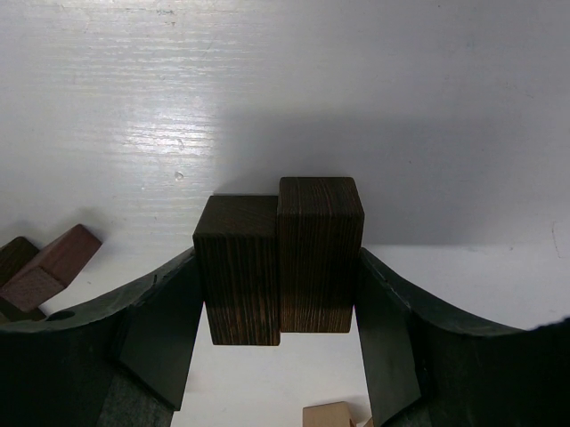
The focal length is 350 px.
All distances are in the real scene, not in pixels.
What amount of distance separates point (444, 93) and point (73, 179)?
0.149 m

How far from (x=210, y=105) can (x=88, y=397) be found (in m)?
0.096

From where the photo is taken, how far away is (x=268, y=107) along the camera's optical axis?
0.416ft

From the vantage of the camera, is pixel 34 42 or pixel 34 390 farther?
pixel 34 42

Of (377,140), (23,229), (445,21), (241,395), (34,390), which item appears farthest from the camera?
(241,395)

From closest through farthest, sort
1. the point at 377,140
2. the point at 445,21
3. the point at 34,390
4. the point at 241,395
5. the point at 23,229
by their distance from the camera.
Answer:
the point at 34,390, the point at 445,21, the point at 377,140, the point at 23,229, the point at 241,395

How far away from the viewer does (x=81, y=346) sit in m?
0.061

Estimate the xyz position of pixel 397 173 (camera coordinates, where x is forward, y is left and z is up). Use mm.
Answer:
(139, -42, 15)

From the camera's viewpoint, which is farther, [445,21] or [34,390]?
[445,21]

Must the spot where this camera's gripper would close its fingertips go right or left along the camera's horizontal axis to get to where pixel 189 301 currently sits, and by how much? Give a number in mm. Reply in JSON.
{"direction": "left", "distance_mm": 31}

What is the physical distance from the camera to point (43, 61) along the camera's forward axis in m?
0.121

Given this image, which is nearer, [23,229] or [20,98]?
[20,98]

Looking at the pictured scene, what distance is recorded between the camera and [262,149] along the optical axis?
5.32 inches

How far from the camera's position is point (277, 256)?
0.126 m

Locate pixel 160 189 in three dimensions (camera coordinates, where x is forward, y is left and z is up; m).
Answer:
(0.146, 0.055, 0.009)

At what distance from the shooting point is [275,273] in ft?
0.425

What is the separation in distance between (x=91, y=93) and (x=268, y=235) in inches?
3.25

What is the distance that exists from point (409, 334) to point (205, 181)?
9.9cm

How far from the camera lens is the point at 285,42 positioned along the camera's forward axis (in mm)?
115

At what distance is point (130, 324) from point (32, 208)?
110 mm

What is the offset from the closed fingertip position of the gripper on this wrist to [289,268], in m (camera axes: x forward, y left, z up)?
(-0.022, -0.004, -0.002)

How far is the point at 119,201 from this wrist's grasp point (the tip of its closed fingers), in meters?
0.072

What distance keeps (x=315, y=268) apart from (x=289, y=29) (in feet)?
0.268

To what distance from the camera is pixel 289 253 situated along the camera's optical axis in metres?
0.124

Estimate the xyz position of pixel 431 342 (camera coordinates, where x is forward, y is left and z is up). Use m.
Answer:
(0.063, -0.025, -0.024)

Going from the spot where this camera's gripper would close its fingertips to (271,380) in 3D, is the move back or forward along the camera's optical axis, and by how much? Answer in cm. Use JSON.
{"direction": "forward", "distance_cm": 6.4}

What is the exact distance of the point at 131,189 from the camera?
0.146 m
